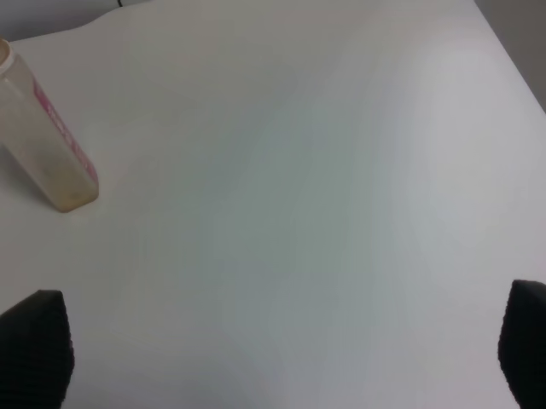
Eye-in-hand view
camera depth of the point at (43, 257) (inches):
16.1
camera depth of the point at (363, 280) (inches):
14.5
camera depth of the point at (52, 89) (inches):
21.2
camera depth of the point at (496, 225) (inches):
15.2
